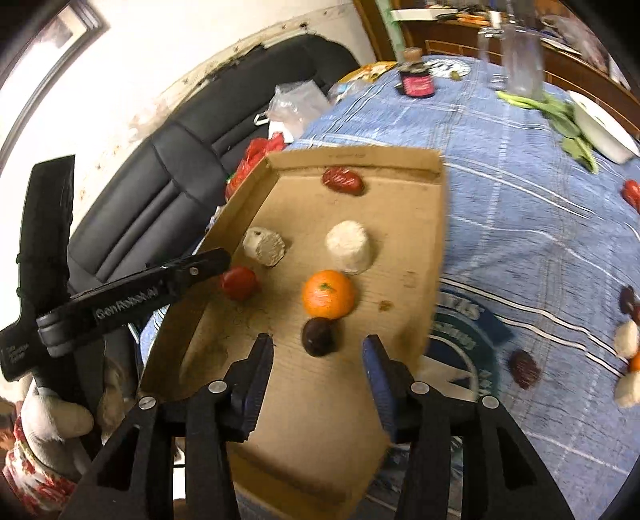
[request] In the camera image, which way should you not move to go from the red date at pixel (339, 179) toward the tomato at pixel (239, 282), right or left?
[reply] right
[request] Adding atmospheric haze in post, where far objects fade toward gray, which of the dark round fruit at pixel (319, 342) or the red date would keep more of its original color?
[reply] the dark round fruit
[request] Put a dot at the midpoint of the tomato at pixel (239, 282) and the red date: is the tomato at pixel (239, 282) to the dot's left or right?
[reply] left
